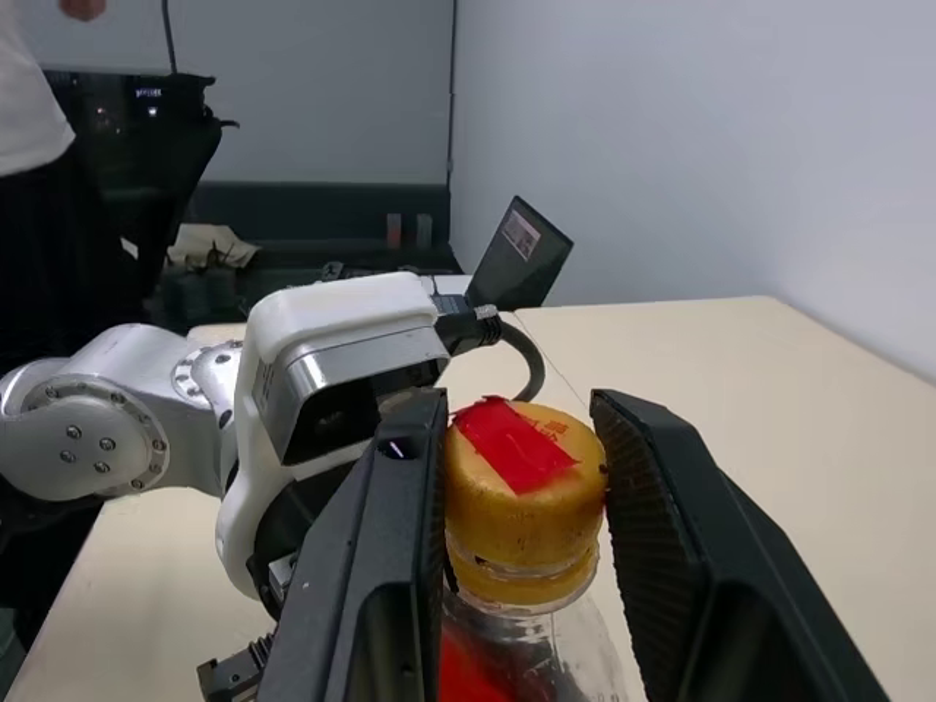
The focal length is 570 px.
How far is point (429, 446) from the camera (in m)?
0.08
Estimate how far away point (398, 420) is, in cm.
8.2
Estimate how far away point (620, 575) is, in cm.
8.3
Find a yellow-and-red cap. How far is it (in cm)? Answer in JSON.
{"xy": [521, 490], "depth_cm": 8.3}
